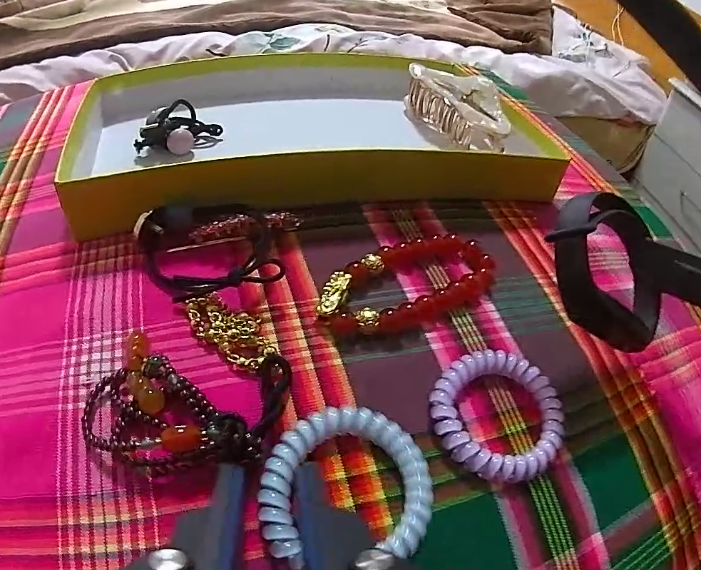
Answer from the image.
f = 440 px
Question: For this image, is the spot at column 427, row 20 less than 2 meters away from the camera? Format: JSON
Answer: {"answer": true}

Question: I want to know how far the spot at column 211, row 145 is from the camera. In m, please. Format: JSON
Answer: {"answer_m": 0.240}

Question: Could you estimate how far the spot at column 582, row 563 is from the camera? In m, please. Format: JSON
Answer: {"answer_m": 0.114}

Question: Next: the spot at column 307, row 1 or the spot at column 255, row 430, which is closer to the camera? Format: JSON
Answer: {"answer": "spot at column 255, row 430"}

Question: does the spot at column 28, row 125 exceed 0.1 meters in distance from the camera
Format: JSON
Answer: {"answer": true}

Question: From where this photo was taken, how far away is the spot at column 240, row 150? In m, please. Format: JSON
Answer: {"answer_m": 0.240}

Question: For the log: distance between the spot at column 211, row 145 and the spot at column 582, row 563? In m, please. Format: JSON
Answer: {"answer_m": 0.269}

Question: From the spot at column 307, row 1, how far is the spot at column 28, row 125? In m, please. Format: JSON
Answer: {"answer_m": 0.813}

